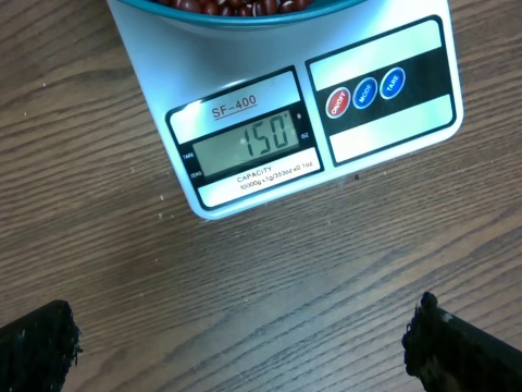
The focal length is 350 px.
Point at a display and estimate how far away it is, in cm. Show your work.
Location: (263, 137)
Opposite edges: (199, 161), (294, 127)
Apparent size = √((294 - 199)² + (161 - 127)²) = 101 px
Physical size ≈ 5.2 cm
Depth = focal length × physical size / apparent size = 350 × 5.2 / 101 = 18.0 cm
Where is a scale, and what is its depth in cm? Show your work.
Location: (297, 102)
Opposite edges: (149, 109), (462, 109)
Apparent size = 462 - 149 = 313 px
Physical size ≈ 16.0 cm
Depth = focal length × physical size / apparent size = 350 × 16.0 / 313 = 17.9 cm
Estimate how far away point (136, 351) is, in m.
0.22
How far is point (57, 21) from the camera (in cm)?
18.5
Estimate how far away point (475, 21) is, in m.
0.19
